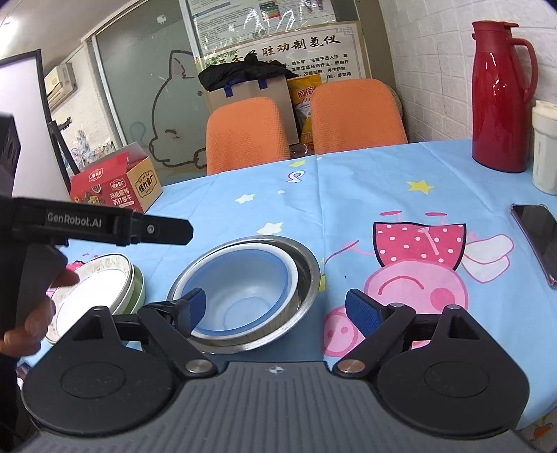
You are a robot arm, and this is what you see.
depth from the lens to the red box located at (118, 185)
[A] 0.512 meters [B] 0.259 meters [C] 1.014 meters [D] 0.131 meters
A
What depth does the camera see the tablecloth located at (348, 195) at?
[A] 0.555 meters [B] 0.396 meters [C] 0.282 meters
B
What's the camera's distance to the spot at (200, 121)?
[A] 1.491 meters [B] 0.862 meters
A
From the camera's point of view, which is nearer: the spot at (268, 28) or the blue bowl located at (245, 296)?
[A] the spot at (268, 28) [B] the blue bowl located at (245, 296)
B
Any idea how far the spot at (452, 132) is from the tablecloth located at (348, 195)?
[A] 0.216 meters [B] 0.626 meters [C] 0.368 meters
B
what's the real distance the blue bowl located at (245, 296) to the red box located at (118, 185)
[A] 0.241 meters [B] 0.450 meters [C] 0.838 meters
B
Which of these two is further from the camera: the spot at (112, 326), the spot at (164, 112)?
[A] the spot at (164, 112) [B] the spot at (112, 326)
A
